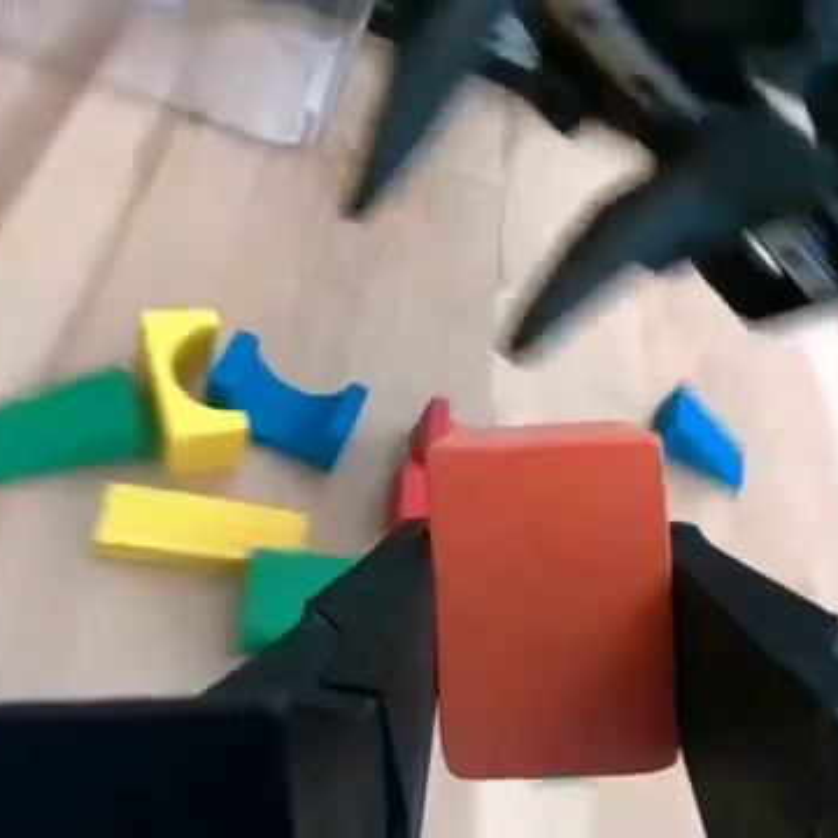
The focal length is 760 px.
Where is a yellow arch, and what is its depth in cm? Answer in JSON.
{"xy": [185, 382], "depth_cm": 30.0}
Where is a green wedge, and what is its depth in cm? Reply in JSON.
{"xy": [54, 429], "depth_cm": 27.6}
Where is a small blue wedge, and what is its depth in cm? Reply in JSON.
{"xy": [697, 436], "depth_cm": 40.1}
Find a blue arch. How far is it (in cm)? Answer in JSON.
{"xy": [282, 406], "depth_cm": 32.1}
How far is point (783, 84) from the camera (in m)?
0.175
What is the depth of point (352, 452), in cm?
33.4
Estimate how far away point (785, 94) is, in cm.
17.5
